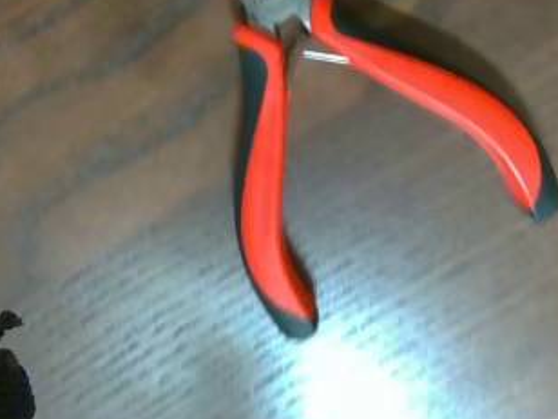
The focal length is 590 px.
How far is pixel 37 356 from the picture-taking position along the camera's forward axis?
0.561ft

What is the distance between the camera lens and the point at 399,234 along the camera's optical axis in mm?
157

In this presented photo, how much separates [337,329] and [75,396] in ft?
0.259

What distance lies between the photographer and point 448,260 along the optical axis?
0.159 meters

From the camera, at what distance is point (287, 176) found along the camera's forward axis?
15.2 cm

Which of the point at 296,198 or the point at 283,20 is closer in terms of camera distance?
the point at 283,20

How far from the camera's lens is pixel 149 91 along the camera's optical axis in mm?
145

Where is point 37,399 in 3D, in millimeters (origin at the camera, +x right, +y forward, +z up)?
(-70, 176, -55)

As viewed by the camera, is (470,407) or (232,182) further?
(470,407)

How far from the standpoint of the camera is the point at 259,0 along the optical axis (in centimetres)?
12.9

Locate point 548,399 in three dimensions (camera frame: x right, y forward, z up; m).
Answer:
(0.081, 0.174, -0.057)

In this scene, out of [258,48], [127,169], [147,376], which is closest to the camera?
[258,48]

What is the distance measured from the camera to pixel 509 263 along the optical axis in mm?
159

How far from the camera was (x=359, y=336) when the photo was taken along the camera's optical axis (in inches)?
6.59

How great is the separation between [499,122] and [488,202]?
0.026 metres

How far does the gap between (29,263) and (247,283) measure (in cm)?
5.8

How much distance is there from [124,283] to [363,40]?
9.0 cm

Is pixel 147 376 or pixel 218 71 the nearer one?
pixel 218 71

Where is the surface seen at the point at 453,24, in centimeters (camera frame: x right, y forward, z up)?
(4.2, 13.8, 4.5)

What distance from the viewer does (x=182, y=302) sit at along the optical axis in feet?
0.539

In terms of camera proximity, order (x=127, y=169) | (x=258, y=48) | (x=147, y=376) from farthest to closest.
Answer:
(x=147, y=376)
(x=127, y=169)
(x=258, y=48)

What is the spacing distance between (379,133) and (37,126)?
8.6 cm

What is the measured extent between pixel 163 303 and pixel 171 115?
0.053 metres
